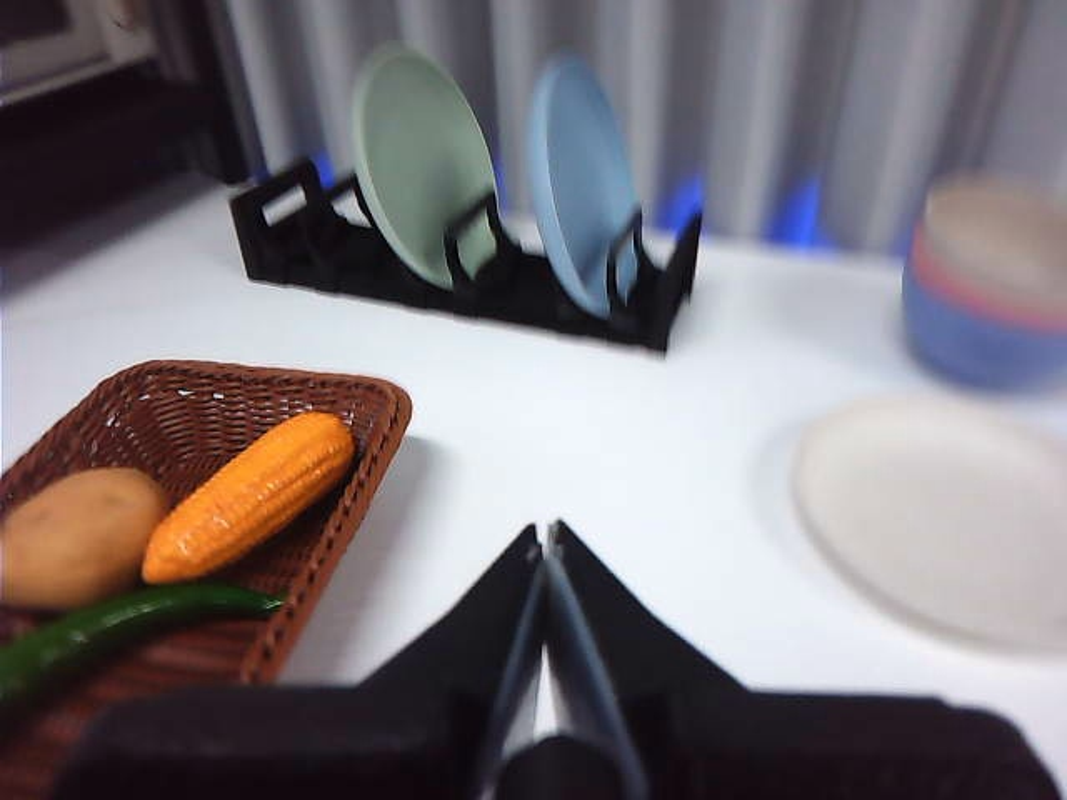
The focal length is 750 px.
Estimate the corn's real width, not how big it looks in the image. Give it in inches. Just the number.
1.7

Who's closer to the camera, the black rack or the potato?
potato

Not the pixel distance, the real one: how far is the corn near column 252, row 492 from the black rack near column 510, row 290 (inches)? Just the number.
12.6

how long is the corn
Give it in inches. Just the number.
5.0

